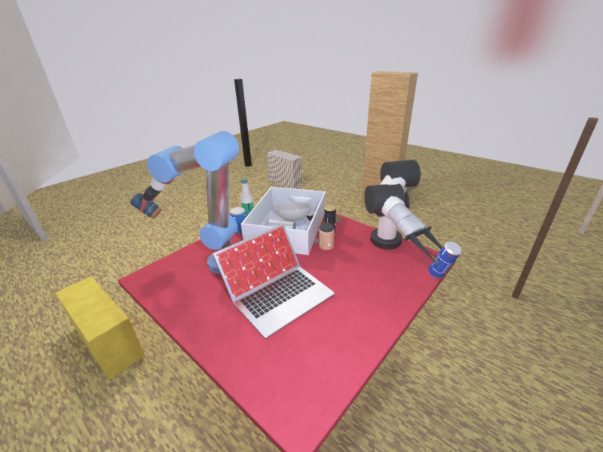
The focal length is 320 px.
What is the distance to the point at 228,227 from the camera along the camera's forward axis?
1.21 m

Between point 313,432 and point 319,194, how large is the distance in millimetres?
1108

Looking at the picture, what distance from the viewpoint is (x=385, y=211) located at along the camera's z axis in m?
1.14

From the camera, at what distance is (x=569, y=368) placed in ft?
6.19

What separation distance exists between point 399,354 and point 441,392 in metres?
0.30

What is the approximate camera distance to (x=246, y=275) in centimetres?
115.5

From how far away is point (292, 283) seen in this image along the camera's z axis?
1.19 m

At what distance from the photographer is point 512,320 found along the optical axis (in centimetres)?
220.7

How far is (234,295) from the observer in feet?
3.68

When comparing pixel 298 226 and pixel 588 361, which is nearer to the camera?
pixel 298 226

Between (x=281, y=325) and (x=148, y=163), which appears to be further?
(x=148, y=163)

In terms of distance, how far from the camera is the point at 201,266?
131.7 centimetres

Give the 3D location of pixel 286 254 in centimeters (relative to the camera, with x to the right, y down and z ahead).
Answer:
(-5.8, 11.2, 125.5)

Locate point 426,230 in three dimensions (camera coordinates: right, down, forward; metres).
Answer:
(0.430, 0.014, 1.080)

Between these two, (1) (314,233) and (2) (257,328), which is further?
(1) (314,233)

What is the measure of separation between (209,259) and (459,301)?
1.95 m

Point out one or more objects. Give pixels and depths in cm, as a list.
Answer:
- bottle (246, 197): 153.5 cm
- jar (326, 236): 134.7 cm
- can (445, 259): 97.3 cm
- laptop (269, 281): 120.1 cm

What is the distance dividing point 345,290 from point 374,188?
389 millimetres
